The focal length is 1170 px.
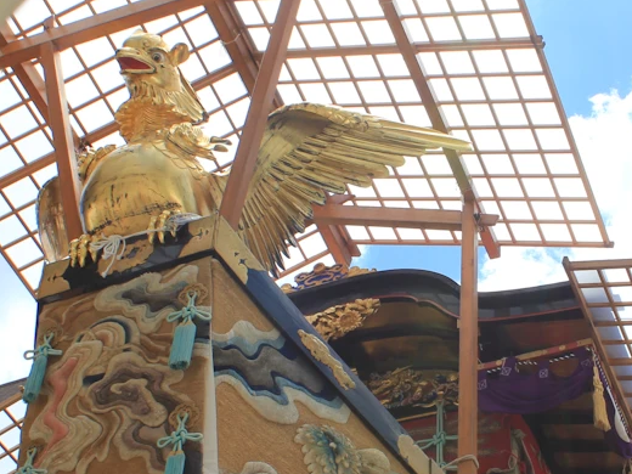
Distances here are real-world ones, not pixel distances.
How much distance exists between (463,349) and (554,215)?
3.43m

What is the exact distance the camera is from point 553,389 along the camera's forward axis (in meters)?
10.2

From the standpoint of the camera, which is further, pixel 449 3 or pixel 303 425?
pixel 449 3

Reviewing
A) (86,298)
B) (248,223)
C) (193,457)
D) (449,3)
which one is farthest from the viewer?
(449,3)

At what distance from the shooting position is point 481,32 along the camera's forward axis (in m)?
10.7

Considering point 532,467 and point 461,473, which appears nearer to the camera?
point 461,473

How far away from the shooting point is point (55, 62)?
8.74m

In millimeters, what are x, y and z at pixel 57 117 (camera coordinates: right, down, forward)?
(-1750, -814, 8183)

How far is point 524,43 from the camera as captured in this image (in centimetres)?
1061

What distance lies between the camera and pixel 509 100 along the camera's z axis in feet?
36.4

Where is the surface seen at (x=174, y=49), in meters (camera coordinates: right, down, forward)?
(-0.90, -1.21, 7.65)

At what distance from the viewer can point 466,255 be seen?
9628 millimetres

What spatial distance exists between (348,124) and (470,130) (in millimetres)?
3859

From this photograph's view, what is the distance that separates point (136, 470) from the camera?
5285 millimetres

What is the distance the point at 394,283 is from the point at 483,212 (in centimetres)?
117

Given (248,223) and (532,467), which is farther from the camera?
(532,467)

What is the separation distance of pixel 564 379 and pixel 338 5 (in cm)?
410

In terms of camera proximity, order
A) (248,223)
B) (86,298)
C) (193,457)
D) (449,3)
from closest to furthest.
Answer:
(193,457)
(86,298)
(248,223)
(449,3)

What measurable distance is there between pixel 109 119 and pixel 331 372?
614cm

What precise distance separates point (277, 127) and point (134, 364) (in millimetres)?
2606

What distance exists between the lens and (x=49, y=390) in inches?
231

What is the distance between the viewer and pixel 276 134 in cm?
784

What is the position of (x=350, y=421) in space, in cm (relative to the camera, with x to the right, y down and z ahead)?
(20, 103, 650)
